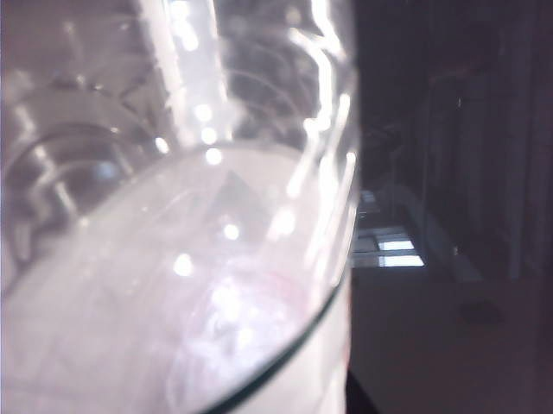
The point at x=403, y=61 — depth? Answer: About 38.2 cm.
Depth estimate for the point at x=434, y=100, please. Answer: Approximately 38.1 cm.
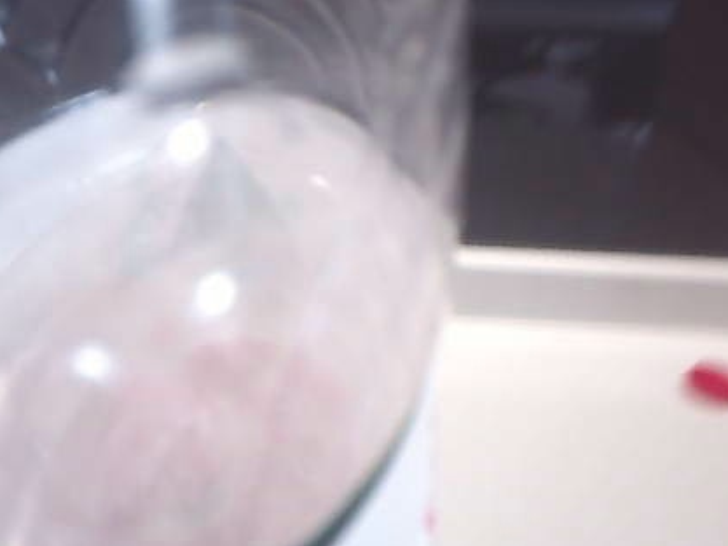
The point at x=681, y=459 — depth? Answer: About 46.7 cm.
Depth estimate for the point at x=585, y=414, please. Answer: Approximately 50.1 cm.
